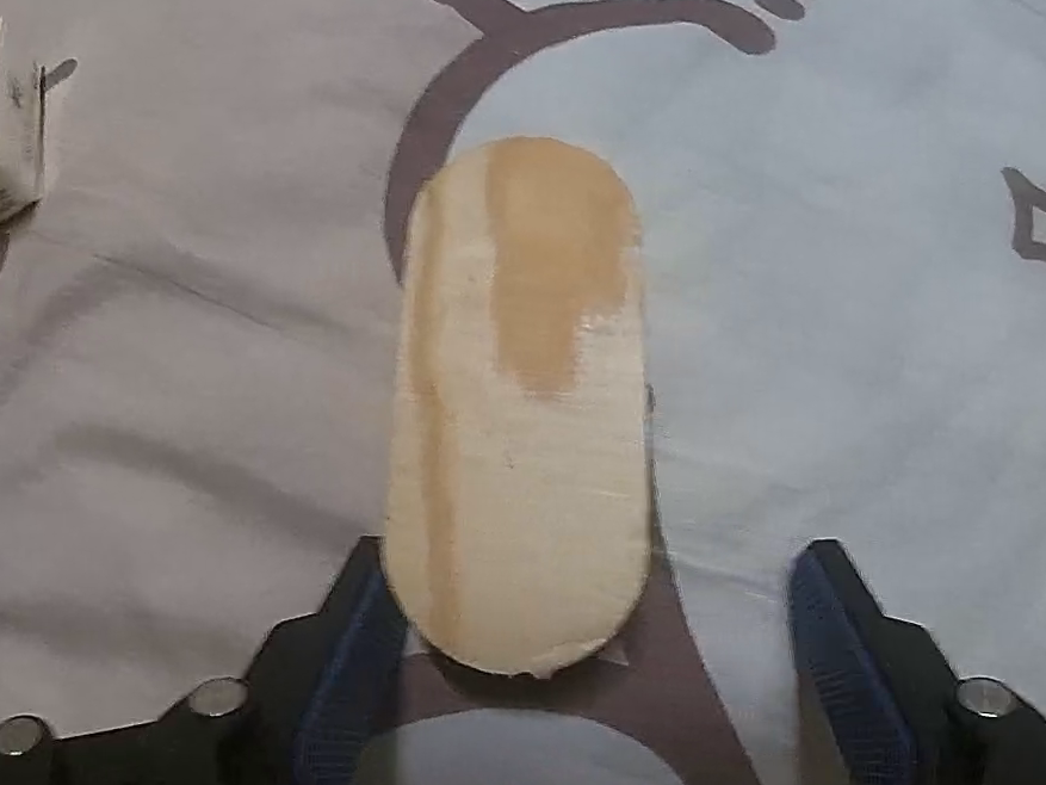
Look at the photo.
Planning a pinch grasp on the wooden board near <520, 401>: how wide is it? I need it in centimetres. 3.8
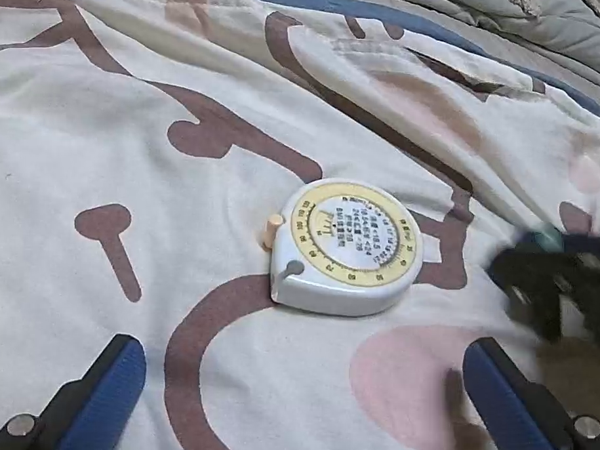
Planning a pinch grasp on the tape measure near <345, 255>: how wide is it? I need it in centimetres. 5.4
